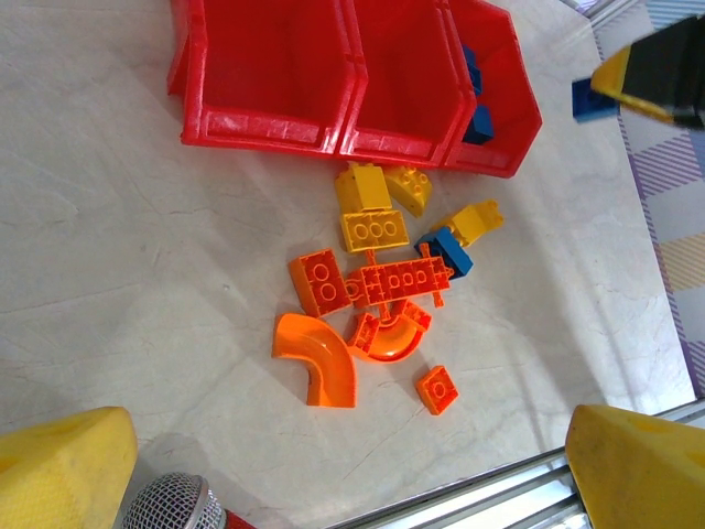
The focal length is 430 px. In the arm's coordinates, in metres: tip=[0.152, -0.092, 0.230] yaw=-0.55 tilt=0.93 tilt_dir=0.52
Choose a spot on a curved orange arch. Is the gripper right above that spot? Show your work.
Curved orange arch: at (320, 358)
Spot straight below the gripper: (156, 419)
Offset right in the image ≈ 0.107 m
Offset up in the image ≈ 0.042 m
Image right, in the arm's axes = (cos(yaw), sin(yaw)) = (cos(-0.55), sin(-0.55)) = (0.853, -0.523)
Image up, in the arm's axes = (-sin(yaw), cos(yaw)) = (0.523, 0.853)
Move = offset right * image right + offset up * image up = 0.107 * (0.853, -0.523) + 0.042 * (0.523, 0.853) = (0.113, -0.020) m
New position = tip + move = (0.152, -0.092) + (0.113, -0.020) = (0.265, -0.112) m
Distance to move = sqrt(0.113^2 + (-0.020)^2) = 0.115 m
Lined up (within 0.02 m)? 0.115 >= 0.02, so no
